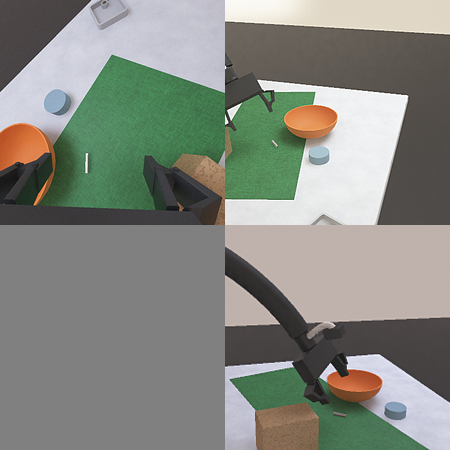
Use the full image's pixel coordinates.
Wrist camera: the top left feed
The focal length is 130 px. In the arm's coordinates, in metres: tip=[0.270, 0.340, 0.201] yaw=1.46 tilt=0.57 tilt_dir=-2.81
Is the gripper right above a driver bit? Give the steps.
Driver bit: at (87, 162)
Going straight down, the gripper lands at: (116, 157)
Gap right in the image: about -0.055 m
Gap up in the image: about -0.011 m
Image right, in the arm's axes = (cos(yaw), sin(yaw)) = (cos(1.46), sin(1.46)) = (0.111, 0.994)
Image up, in the arm's axes = (-sin(yaw), cos(yaw)) = (-0.994, 0.111)
Move = gap right * image right + gap up * image up = -0.055 * (0.111, 0.994) + (-0.011) * (-0.994, 0.111) = (0.005, -0.056) m
New position = tip + move = (0.270, 0.340) + (0.005, -0.056) = (0.275, 0.284) m
Distance to move = sqrt(0.005^2 + (-0.056)^2) = 0.056 m
Lined up (within 0.02 m)? 0.056 >= 0.02, so no
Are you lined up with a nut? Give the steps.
Nut: at (104, 4)
Going straight down, the gripper lands at: (116, 157)
Gap right in the image: about -0.031 m
Gap up in the image: about 0.397 m
Image right, in the arm's axes = (cos(yaw), sin(yaw)) = (cos(1.46), sin(1.46)) = (0.111, 0.994)
Image up, in the arm's axes = (-sin(yaw), cos(yaw)) = (-0.994, 0.111)
Move = gap right * image right + gap up * image up = -0.031 * (0.111, 0.994) + 0.397 * (-0.994, 0.111) = (-0.398, 0.013) m
New position = tip + move = (0.270, 0.340) + (-0.398, 0.013) = (-0.128, 0.353) m
Distance to move = sqrt((-0.398)^2 + 0.013^2) = 0.398 m
Lined up (within 0.02 m)? 0.398 >= 0.02, so no
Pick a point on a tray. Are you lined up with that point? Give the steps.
Tray: at (108, 12)
Going straight down, the gripper lands at: (116, 157)
Gap right in the image: about -0.023 m
Gap up in the image: about 0.377 m
Image right, in the arm's axes = (cos(yaw), sin(yaw)) = (cos(1.46), sin(1.46)) = (0.111, 0.994)
Image up, in the arm's axes = (-sin(yaw), cos(yaw)) = (-0.994, 0.111)
Move = gap right * image right + gap up * image up = -0.023 * (0.111, 0.994) + 0.377 * (-0.994, 0.111) = (-0.377, 0.019) m
New position = tip + move = (0.270, 0.340) + (-0.377, 0.019) = (-0.107, 0.359) m
Distance to move = sqrt((-0.377)^2 + 0.019^2) = 0.377 m
Lined up (within 0.02 m)? 0.377 >= 0.02, so no
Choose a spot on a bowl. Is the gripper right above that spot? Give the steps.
Bowl: at (16, 150)
Going straight down, the gripper lands at: (116, 157)
Gap right in the image: about -0.234 m
Gap up in the image: about 0.006 m
Image right, in the arm's axes = (cos(yaw), sin(yaw)) = (cos(1.46), sin(1.46)) = (0.111, 0.994)
Image up, in the arm's axes = (-sin(yaw), cos(yaw)) = (-0.994, 0.111)
Move = gap right * image right + gap up * image up = -0.234 * (0.111, 0.994) + 0.006 * (-0.994, 0.111) = (-0.032, -0.232) m
New position = tip + move = (0.270, 0.340) + (-0.032, -0.232) = (0.238, 0.108) m
Distance to move = sqrt((-0.032)^2 + (-0.232)^2) = 0.234 m
Lined up (within 0.02 m)? 0.234 >= 0.02, so no
